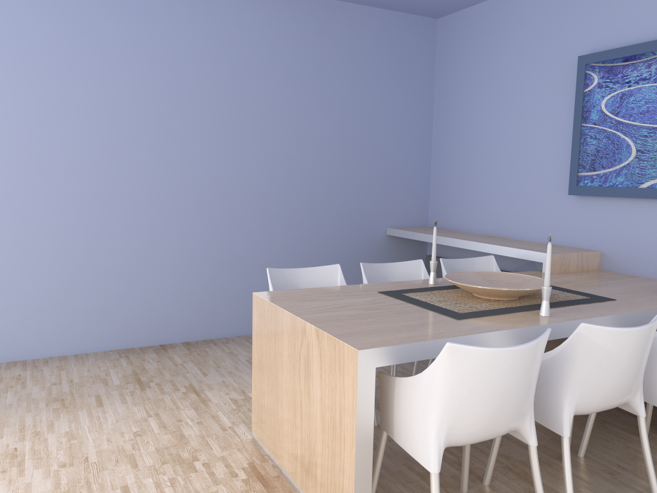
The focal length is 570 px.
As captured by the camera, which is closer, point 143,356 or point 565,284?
point 565,284

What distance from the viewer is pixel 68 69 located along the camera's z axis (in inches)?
149

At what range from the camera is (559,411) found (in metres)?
2.07

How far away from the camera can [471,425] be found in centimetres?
180

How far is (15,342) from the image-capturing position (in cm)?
382

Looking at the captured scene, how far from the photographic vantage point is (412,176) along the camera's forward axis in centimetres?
514

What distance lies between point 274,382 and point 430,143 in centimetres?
330

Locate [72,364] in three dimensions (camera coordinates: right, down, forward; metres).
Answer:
(-1.70, 0.79, 3.78)

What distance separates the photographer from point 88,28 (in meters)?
3.80

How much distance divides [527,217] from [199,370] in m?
2.59

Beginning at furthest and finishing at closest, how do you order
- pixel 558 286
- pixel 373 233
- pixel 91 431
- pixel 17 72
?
pixel 373 233 → pixel 17 72 → pixel 558 286 → pixel 91 431

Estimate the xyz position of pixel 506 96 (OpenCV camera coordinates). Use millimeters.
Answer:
(1368, -1151, 4372)

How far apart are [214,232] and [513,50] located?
2650mm

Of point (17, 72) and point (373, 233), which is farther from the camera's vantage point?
point (373, 233)

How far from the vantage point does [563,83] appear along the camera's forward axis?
12.8 feet

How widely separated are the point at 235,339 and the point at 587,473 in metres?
2.71

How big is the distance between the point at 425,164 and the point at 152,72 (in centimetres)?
248

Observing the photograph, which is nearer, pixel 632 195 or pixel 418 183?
pixel 632 195

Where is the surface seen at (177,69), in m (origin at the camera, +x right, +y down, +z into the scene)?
(-1.09, -1.27, 4.09)

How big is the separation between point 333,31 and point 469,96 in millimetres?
1240

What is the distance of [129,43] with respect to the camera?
3.92 meters

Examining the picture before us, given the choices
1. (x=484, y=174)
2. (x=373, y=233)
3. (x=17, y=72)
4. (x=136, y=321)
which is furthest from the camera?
(x=373, y=233)

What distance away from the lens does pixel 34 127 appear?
372 cm
